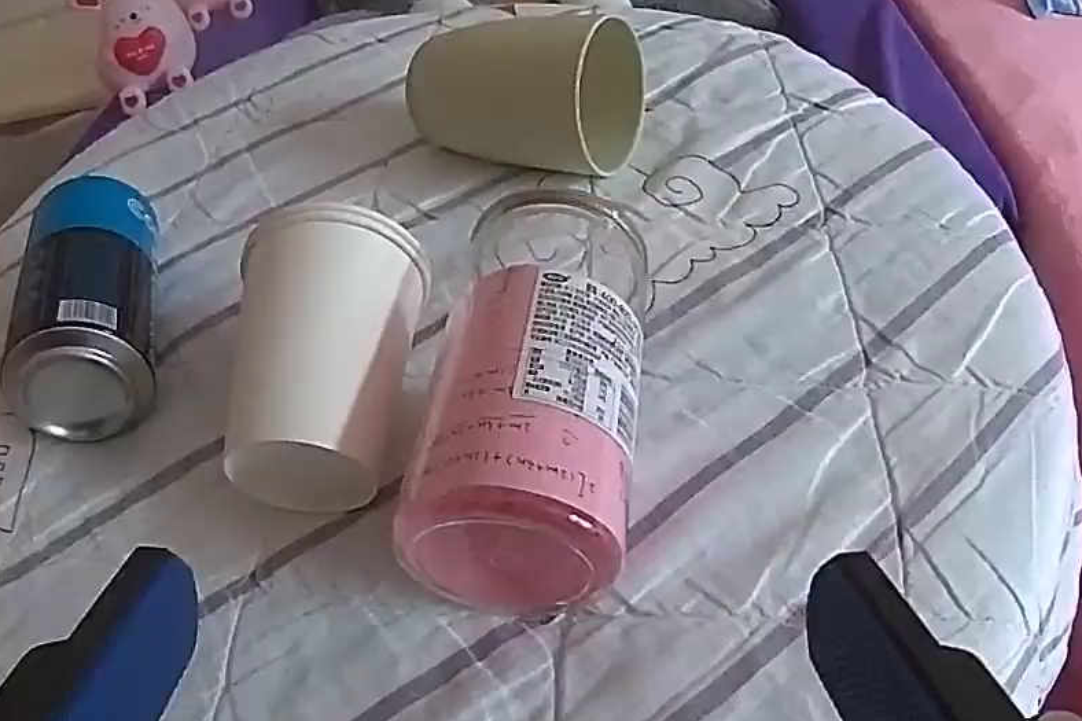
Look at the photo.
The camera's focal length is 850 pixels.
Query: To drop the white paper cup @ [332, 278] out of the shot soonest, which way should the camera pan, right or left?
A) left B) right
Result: B
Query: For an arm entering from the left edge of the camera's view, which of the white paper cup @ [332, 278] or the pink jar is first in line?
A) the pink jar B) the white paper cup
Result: B
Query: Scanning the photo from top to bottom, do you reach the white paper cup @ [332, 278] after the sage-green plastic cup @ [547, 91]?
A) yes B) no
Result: A
